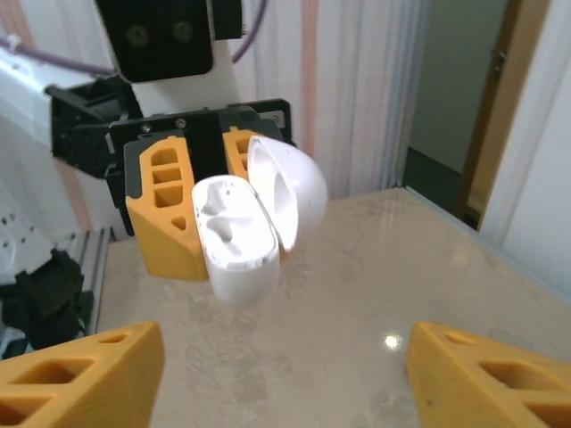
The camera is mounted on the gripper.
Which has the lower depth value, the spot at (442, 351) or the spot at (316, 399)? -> the spot at (442, 351)
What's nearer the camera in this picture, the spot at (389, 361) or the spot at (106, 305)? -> the spot at (389, 361)
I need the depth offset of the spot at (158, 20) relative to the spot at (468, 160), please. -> -1482 mm
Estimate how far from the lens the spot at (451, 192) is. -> 2583 mm
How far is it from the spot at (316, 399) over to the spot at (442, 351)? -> 405 mm
